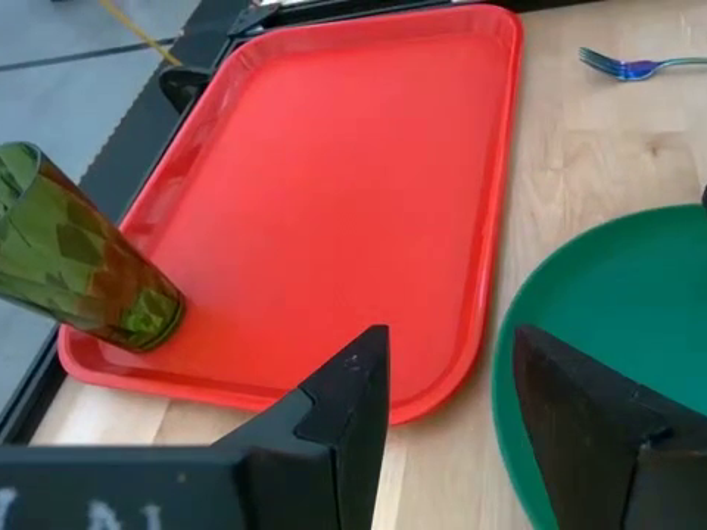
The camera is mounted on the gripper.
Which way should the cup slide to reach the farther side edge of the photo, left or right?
right
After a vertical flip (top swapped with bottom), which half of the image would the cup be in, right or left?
left
